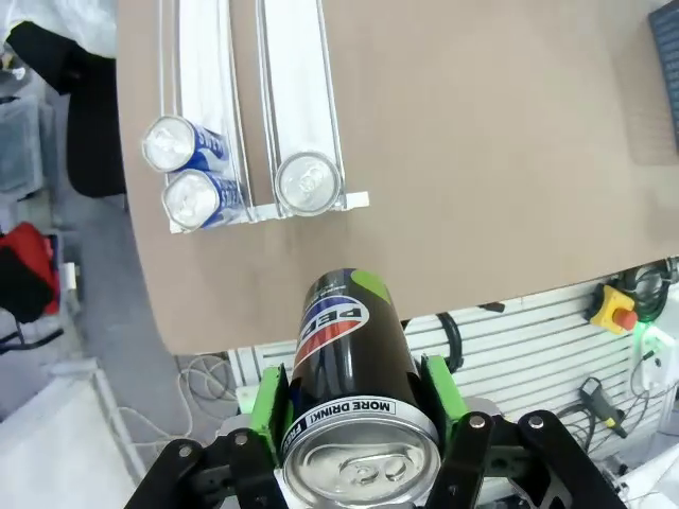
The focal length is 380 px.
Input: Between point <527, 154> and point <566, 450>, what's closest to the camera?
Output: point <566, 450>
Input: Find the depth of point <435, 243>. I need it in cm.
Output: 48.0
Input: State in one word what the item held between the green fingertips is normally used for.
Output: Drinking
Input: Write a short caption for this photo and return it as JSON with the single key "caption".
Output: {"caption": "A gripper with green fingertips holds a black Pepsi can near a table with other cans in a rack."}
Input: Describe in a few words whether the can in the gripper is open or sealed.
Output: Sealed, with its tab in place
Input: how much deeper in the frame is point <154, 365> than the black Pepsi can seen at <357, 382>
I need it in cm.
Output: 131.8
